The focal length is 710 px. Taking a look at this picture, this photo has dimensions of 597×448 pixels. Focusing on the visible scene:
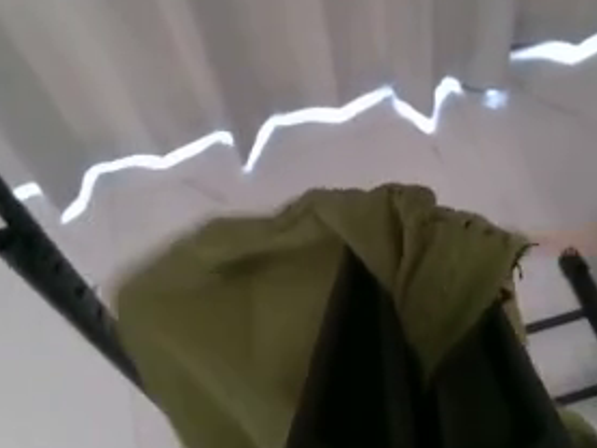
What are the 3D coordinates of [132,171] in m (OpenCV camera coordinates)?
(-0.370, -0.118, 1.605)

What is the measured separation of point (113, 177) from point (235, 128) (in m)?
0.312

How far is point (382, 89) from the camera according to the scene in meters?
1.600

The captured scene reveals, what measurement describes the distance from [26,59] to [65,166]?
26.1cm

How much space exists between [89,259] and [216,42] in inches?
20.60

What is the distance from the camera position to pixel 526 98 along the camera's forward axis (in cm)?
156.5

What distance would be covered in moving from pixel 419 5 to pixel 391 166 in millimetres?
343

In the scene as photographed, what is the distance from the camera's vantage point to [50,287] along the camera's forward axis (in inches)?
25.44

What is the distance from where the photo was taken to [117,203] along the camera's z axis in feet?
5.116

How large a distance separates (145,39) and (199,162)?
1.061ft

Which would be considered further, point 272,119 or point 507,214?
point 272,119

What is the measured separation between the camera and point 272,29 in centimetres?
141.0

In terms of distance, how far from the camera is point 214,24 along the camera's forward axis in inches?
52.25

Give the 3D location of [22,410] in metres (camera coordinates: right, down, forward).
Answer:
(-0.513, 0.351, 1.322)

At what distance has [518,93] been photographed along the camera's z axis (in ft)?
5.170

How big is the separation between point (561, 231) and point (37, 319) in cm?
106.3

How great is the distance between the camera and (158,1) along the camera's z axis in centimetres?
128.7

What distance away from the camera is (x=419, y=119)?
1575 mm

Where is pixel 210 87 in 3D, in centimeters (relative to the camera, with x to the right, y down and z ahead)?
(-17.4, -27.5, 143.1)

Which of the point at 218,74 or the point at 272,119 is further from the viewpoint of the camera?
the point at 272,119
